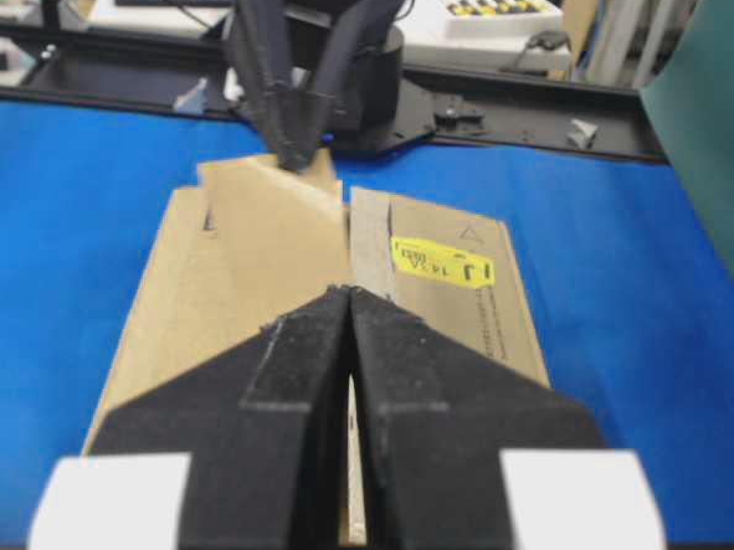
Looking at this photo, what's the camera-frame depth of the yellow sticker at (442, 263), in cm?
roughly 45.4 centimeters
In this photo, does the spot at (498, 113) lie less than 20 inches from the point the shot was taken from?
no
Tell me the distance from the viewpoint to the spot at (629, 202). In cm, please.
roughly 75.7 centimeters
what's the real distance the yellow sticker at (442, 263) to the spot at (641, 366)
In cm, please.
roughly 20.5 centimeters
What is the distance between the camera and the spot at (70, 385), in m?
roughly 0.485 meters
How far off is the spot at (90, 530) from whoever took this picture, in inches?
roughly 3.0 inches
